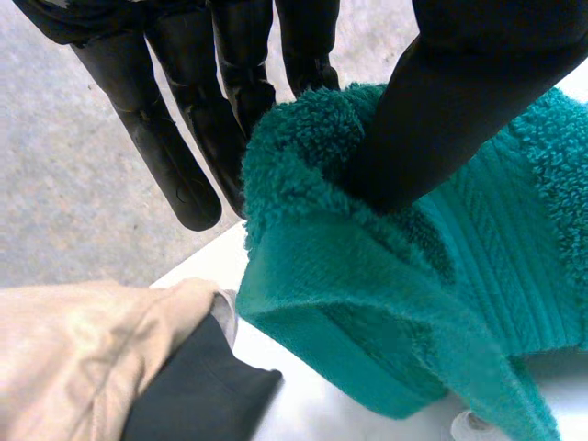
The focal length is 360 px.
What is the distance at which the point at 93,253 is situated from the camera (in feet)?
1.942

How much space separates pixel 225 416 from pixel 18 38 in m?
0.595

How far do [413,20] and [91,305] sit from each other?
84.5 cm

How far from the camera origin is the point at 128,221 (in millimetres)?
608

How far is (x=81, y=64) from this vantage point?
0.548 m

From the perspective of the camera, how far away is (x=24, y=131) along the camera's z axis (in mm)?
530

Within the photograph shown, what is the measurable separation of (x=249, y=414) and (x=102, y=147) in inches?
19.85

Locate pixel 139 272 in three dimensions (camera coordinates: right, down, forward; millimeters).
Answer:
(-272, 85, 627)

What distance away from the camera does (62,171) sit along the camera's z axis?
55.8 cm

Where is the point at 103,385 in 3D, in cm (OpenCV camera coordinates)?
(-12.7, 10.7, 23.7)

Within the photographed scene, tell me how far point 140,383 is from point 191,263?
37.4 cm

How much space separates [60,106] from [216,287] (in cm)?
39.7

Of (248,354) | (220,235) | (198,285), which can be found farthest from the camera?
(220,235)

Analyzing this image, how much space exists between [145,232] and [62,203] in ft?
0.430

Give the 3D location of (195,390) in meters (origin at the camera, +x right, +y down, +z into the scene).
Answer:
(-0.072, 0.120, 0.258)

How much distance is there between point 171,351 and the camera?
0.287 meters

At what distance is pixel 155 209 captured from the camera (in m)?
0.624

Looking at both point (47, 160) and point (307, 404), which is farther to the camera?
point (47, 160)

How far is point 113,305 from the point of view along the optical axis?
0.283 m

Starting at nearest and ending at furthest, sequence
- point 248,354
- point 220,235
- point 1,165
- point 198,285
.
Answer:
1. point 248,354
2. point 198,285
3. point 1,165
4. point 220,235

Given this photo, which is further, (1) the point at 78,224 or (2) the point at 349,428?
(1) the point at 78,224

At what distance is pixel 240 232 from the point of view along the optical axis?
627 millimetres

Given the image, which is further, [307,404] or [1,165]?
[1,165]
